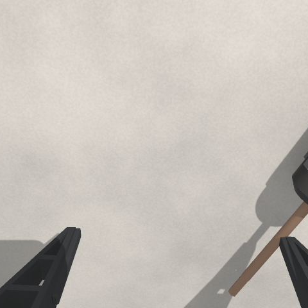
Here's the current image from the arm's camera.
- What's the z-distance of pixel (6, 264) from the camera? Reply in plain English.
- The camera is separated from pixel (6, 264) by 16.6 cm.
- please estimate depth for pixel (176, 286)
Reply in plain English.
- The depth of pixel (176, 286) is 16.9 cm.
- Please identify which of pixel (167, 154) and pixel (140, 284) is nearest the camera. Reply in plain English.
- Looking at pixel (167, 154) and pixel (140, 284), what sits nearer the lens is pixel (167, 154).
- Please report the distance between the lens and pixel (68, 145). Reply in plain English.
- The distance between the lens and pixel (68, 145) is 13.7 cm.
